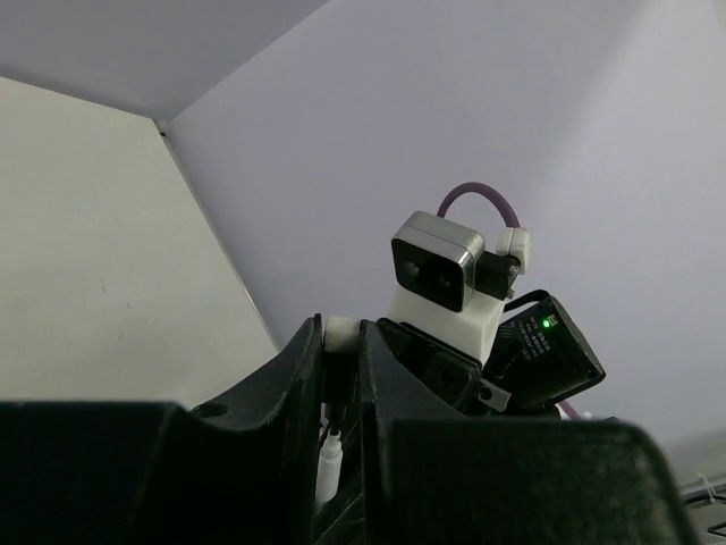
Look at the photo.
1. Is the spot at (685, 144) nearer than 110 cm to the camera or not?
Yep
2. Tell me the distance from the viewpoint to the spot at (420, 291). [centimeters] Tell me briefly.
Maybe 23.9 cm.
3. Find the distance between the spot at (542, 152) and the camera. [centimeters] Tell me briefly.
Approximately 72.5 cm.
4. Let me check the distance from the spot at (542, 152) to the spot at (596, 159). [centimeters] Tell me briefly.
roughly 8.3 cm
